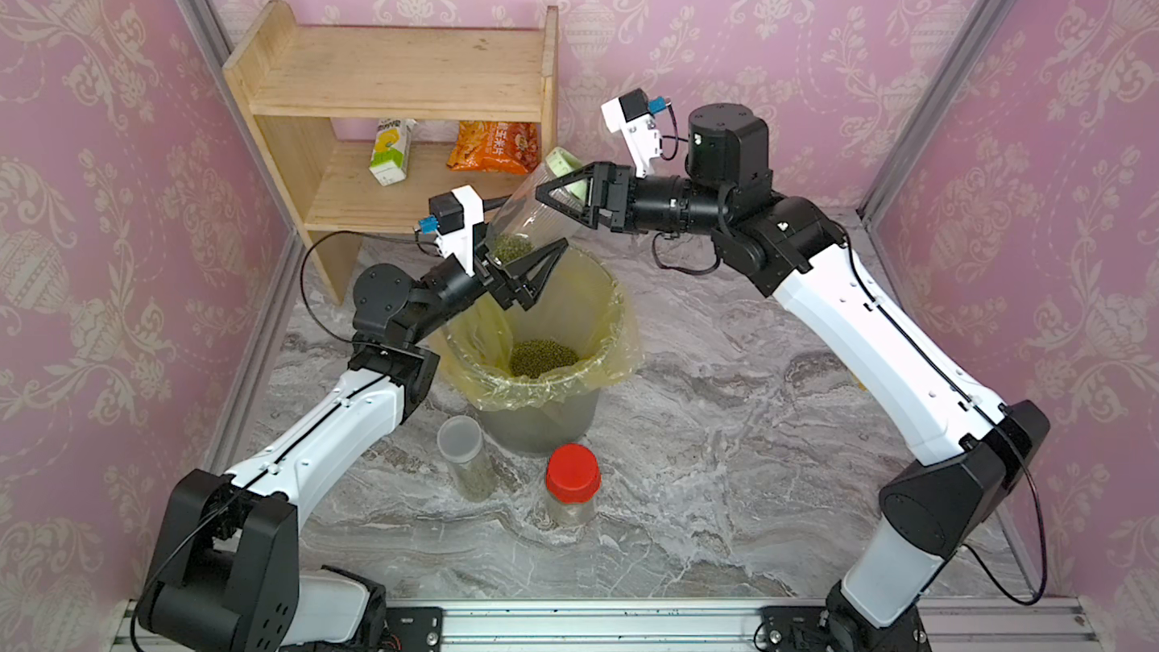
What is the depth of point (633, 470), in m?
0.895
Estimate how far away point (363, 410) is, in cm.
55.6
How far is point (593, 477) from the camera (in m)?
0.757
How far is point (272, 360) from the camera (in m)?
1.034
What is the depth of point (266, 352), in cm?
105.2
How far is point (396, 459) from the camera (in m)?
0.906
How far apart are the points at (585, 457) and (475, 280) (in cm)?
29.3
